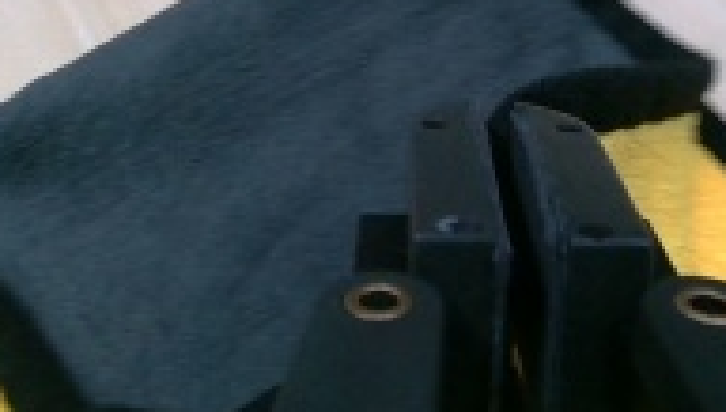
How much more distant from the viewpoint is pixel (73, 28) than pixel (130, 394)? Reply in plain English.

Pixel (73, 28) sits 2.1 in further back.

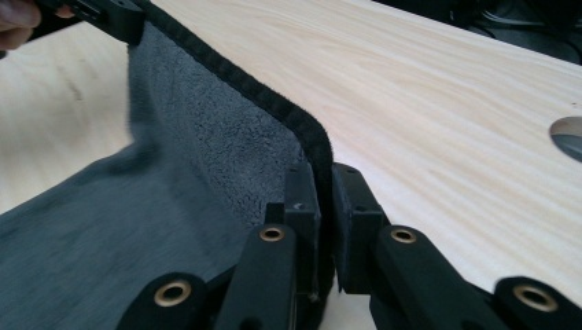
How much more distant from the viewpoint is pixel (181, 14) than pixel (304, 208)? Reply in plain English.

Pixel (181, 14) sits 13.3 in further back.

